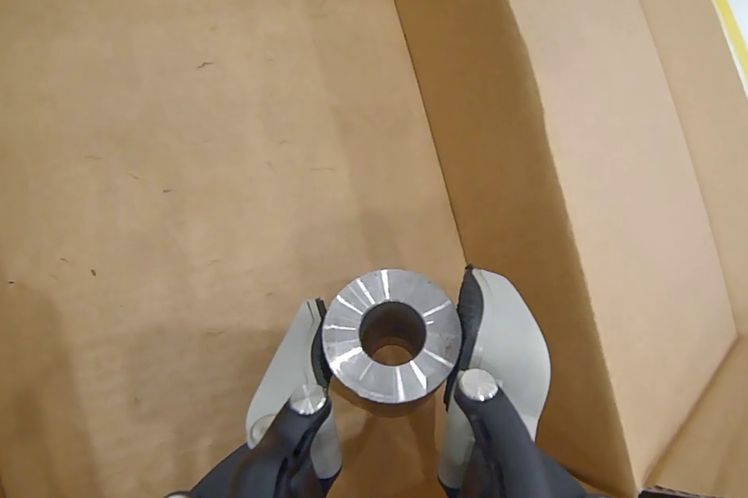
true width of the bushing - 1.6 in
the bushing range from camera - 4.2 in
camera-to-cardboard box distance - 5.9 in
